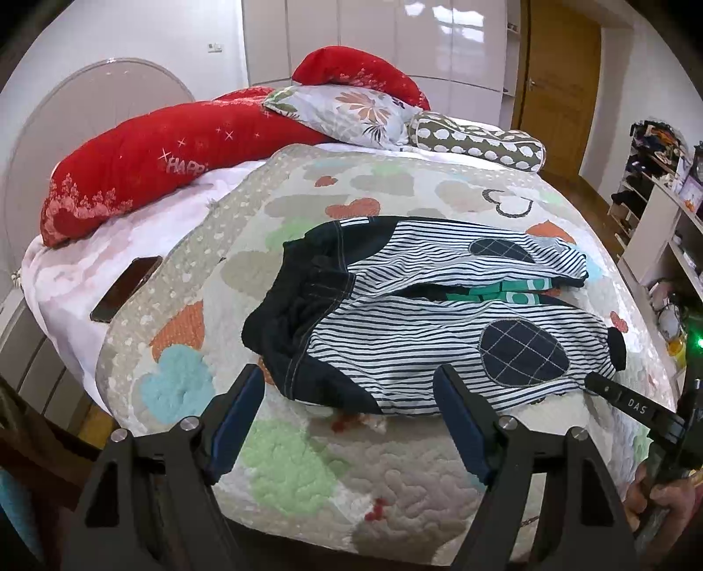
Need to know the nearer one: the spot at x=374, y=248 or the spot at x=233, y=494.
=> the spot at x=233, y=494
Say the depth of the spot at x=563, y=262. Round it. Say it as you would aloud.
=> twenty-nine centimetres
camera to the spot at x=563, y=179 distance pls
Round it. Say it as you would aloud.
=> two hundred three centimetres
